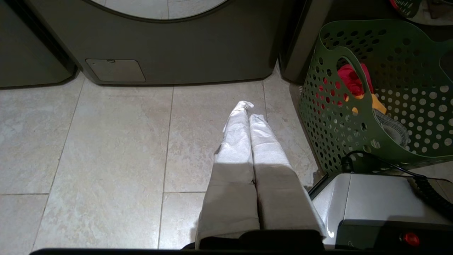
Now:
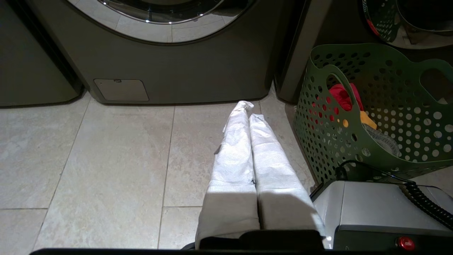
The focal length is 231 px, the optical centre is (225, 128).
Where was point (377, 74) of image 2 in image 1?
[392, 53]
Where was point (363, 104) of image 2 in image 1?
[373, 86]
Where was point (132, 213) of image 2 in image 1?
[133, 198]
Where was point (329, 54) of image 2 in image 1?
[341, 31]
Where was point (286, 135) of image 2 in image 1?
[290, 117]
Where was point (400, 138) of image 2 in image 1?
[410, 124]
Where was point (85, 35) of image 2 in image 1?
[71, 12]
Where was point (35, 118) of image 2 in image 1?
[29, 100]
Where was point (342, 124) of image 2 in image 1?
[351, 111]
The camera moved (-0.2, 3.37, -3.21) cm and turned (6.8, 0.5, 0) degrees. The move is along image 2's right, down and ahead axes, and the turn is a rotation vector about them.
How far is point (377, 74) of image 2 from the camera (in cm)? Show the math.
Same point in image 1: (392, 53)
Lens distortion: small
Without the rotation = (392, 53) rotated by (-6.8, -0.5, 0) degrees = (384, 83)
Shift in y = 83 - 74 = 9 px, too small to triangulate
Estimated depth ~ 68.6 cm
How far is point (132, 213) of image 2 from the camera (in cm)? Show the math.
Same point in image 1: (133, 198)
Lens distortion: small
Without the rotation = (133, 198) rotated by (-6.8, -0.5, 0) degrees = (126, 230)
Shift in y = 230 - 213 = 17 px
Pixels from centre = 230 - 128 = 102 px
Depth = (focal length * move down - pixels from centre * move ahead) / shift = (231 * 3.37 - 102 * (-3.21)) / 17 = (778.47 - (-327.42)) / 17 = 1105.89 / 17 = 65.1 cm
